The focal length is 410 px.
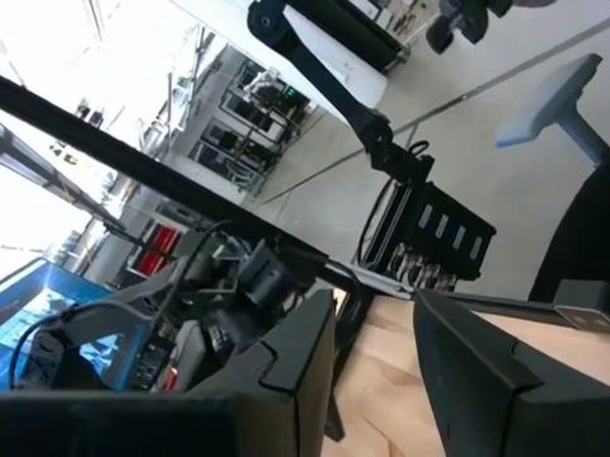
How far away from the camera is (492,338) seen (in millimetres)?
74

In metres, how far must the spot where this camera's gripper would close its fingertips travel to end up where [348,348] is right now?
0.615

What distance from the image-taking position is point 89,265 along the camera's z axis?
4268 mm

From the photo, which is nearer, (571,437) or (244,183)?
(571,437)

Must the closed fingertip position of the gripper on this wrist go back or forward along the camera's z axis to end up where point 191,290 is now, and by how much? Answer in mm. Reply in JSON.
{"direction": "forward", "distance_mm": 372}

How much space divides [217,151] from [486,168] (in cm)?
409.1

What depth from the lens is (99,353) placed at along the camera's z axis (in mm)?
1127

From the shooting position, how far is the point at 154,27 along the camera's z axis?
4647 mm

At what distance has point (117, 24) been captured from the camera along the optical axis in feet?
14.485

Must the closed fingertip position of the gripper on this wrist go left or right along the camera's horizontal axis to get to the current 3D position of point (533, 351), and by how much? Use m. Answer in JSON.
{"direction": "right", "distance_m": 0.021}

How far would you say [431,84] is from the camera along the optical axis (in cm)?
343.8

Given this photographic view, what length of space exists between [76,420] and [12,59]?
4530 millimetres

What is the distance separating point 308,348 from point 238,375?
14 mm

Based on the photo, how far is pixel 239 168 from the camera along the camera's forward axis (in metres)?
5.684

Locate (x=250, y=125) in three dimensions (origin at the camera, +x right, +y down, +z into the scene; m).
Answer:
(-0.714, -1.393, 5.630)

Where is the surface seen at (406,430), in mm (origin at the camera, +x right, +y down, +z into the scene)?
(120, 241, 477)

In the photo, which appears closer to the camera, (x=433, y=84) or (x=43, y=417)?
(x=43, y=417)

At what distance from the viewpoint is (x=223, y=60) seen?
5.284m

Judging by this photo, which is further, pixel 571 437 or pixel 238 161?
pixel 238 161

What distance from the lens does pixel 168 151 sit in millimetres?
5230

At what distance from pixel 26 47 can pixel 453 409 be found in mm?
4603

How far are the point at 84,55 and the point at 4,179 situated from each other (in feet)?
5.137

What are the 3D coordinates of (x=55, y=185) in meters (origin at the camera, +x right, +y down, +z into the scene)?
(-2.290, -0.392, 3.966)

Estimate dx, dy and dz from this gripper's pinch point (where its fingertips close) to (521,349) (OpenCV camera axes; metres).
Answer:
(0.019, 0.001, -0.039)

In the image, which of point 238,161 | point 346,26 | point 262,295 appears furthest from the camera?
point 238,161

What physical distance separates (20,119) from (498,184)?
1.893 m

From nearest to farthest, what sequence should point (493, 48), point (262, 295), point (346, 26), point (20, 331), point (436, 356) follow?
point (436, 356) < point (262, 295) < point (20, 331) < point (493, 48) < point (346, 26)
